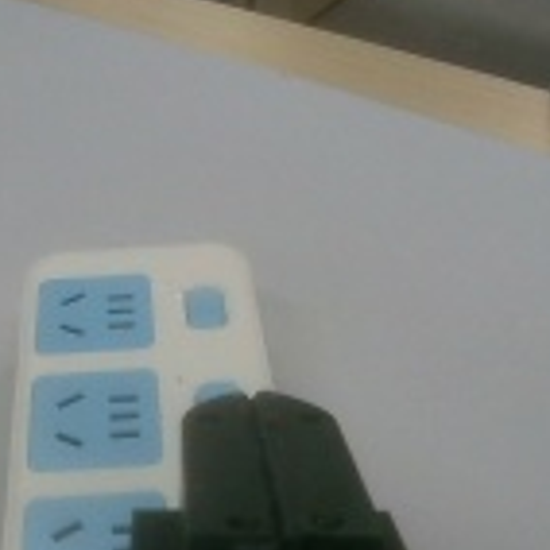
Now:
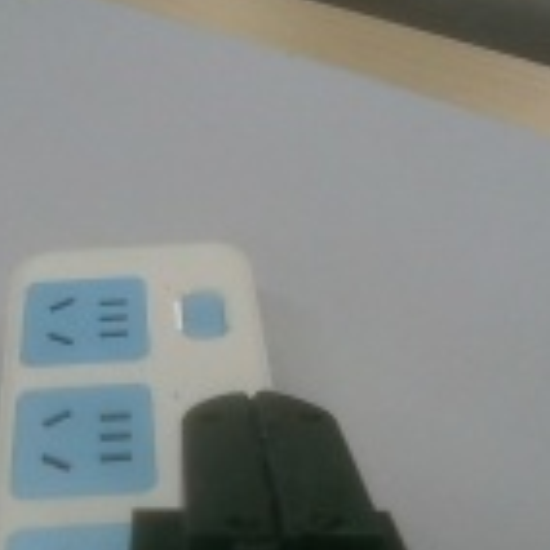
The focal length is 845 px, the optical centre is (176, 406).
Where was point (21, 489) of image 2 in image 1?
[37, 463]
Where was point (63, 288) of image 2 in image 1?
[74, 284]
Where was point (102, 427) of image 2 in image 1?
[112, 408]
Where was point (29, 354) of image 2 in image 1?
[42, 343]
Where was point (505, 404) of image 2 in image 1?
[488, 393]
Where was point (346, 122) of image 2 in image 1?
[338, 135]
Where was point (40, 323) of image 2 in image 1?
[52, 315]
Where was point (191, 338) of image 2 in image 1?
[194, 329]
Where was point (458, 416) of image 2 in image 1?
[444, 404]
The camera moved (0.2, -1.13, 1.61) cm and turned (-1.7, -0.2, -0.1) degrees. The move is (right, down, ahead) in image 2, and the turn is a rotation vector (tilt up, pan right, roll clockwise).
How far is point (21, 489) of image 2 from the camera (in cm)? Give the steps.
In image 1: (37, 463)
Lens distortion: small
Without the rotation = (37, 463) rotated by (1.7, 0.2, 0.1) degrees = (40, 438)
Parallax in y = 438 - 489 = -51 px
Pixels from centre = 438 - 406 = 32 px
Depth = (focal length * move down - pixels from centre * move ahead) / parallax = (845 * (-1.13) - 32 * 1.61) / (-51) = (-954.85 - 51.52) / (-51) = -1006.37 / (-51) = 19.7 cm
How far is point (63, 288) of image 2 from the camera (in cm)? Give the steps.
In image 1: (74, 284)
Lens distortion: small
Without the rotation = (74, 284) rotated by (1.7, 0.2, 0.1) degrees = (77, 258)
Parallax in y = 258 - 288 = -30 px
Pixels from centre = 258 - 406 = -148 px
Depth = (focal length * move down - pixels from centre * move ahead) / parallax = (845 * (-1.13) - (-148) * 1.61) / (-30) = (-954.85 - (-238.28)) / (-30) = -716.57 / (-30) = 23.9 cm
